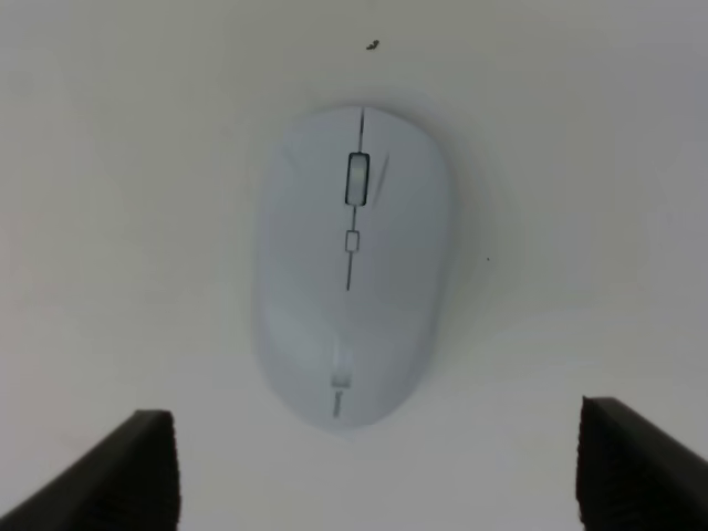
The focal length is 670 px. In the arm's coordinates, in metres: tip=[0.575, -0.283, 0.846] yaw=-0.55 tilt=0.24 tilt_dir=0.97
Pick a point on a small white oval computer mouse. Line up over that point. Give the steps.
Small white oval computer mouse: pixel (352, 266)
Going straight down, the gripper lands at: (349, 306)
Error right in the picture ≈ 0.001 m
Error up in the picture ≈ 0.014 m
Picture right, in the arm's axes = (cos(yaw), sin(yaw)) = (cos(-0.55), sin(-0.55)) = (0.853, -0.523)
Picture up, in the arm's axes = (-sin(yaw), cos(yaw)) = (0.523, 0.853)
Move = error right × picture right + error up × picture up = 0.001 × (0.853, -0.523) + 0.014 × (0.523, 0.853) = (0.008, 0.011) m
New position = tip + move = (0.575, -0.283) + (0.008, 0.011) = (0.583, -0.272) m
Length of the move = √(0.008² + 0.011²) = 0.014 m
Already lined up (within 0.02 m)? 0.014 < 0.02, so yes
